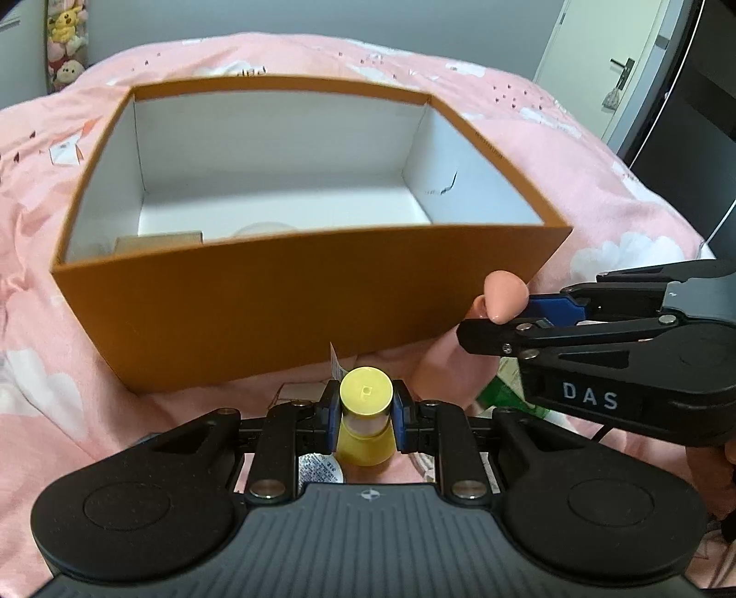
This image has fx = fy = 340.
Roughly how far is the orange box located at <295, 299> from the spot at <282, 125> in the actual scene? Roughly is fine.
They're about 21 cm apart.

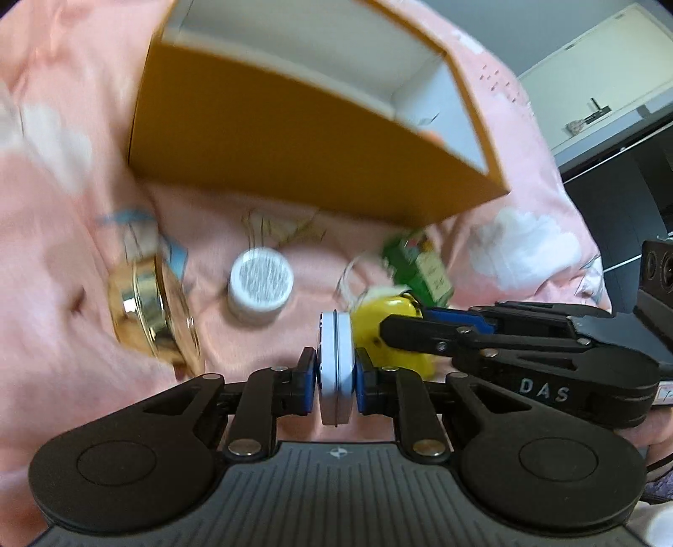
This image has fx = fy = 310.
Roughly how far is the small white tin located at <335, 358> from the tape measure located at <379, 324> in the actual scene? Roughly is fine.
They're about 5 cm apart.

